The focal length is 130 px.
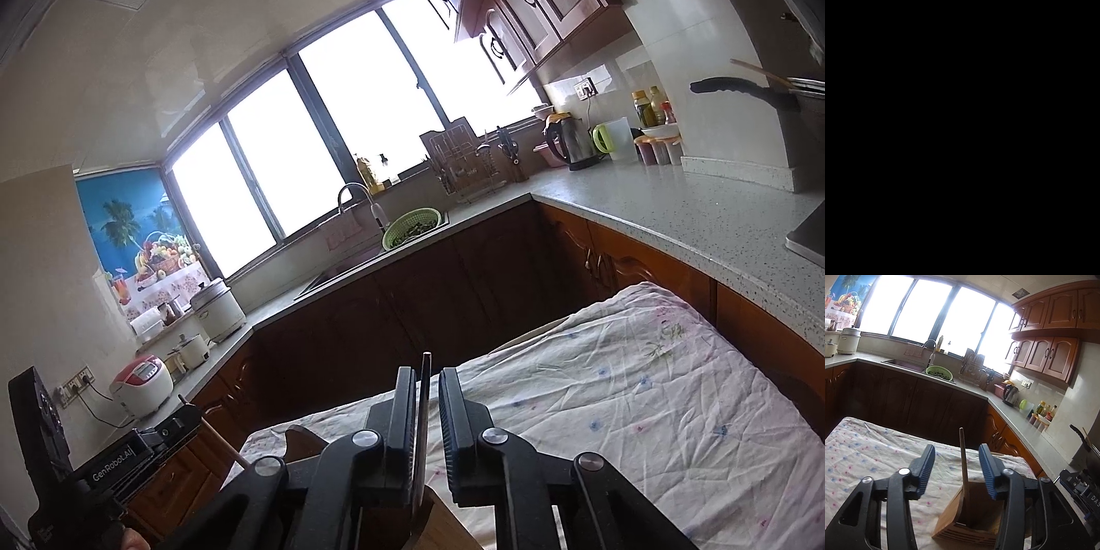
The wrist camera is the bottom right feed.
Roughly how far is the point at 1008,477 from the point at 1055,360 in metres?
1.234

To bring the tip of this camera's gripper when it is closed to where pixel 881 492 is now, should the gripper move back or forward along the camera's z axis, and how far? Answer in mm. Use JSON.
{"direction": "back", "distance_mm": 71}

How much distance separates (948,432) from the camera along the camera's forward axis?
56.23 inches

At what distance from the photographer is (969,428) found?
1.431m

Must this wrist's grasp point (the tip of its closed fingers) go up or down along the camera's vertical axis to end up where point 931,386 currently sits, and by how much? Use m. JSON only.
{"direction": "up", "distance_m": 0.282}

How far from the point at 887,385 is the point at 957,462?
1087 mm

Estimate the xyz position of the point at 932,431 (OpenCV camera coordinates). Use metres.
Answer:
(-0.322, 0.205, 1.398)

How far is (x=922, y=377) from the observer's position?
113.4 centimetres

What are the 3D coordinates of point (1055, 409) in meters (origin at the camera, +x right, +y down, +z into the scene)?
(0.905, -0.032, 1.032)

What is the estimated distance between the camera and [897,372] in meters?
1.067

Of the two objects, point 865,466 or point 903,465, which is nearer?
point 865,466

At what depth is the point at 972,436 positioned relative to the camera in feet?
4.563

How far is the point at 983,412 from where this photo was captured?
4.333ft

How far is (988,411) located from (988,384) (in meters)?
0.542

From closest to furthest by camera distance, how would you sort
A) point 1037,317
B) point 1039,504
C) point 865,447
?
point 1039,504
point 865,447
point 1037,317

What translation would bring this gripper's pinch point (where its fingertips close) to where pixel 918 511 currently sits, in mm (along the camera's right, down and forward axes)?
(-83, 174, 77)

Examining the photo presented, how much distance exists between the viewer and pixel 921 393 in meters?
1.201

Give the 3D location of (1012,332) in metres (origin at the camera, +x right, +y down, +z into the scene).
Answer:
(0.692, -1.073, 1.415)

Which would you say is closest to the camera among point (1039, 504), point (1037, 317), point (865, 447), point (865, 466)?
point (1039, 504)

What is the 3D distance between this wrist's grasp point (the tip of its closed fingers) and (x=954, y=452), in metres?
0.320

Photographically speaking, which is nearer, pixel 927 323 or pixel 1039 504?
pixel 1039 504

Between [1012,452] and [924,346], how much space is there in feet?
5.176

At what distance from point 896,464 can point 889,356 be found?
1678 mm

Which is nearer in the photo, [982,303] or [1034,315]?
[1034,315]

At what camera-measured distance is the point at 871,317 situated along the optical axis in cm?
126.0

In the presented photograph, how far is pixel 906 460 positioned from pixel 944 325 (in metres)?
1.901

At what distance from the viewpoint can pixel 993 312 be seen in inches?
61.92
